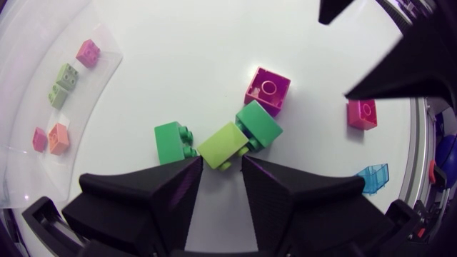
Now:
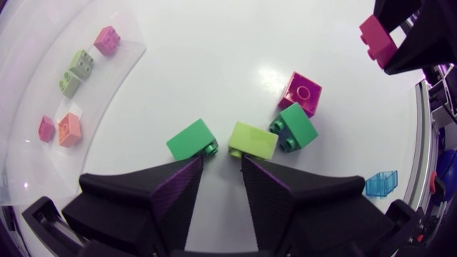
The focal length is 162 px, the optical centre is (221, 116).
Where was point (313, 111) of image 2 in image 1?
[280, 106]
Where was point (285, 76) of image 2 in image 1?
[254, 72]
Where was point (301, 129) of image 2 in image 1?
[263, 125]
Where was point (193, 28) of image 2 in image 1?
[165, 34]
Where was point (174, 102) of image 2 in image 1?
[146, 107]
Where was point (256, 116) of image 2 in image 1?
[223, 115]
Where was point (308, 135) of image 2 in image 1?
[271, 132]
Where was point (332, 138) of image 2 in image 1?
[308, 133]
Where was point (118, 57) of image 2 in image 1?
[99, 68]
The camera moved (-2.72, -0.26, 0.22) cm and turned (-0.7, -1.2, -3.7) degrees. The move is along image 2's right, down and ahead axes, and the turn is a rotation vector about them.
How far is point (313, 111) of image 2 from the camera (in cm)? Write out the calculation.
Match in image 1: (280, 106)
Lens distortion: too large to triangulate
Depth ≈ 12.1 cm
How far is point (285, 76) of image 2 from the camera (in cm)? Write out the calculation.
Match in image 1: (254, 72)
Lens distortion: too large to triangulate
Depth ≈ 15.8 cm
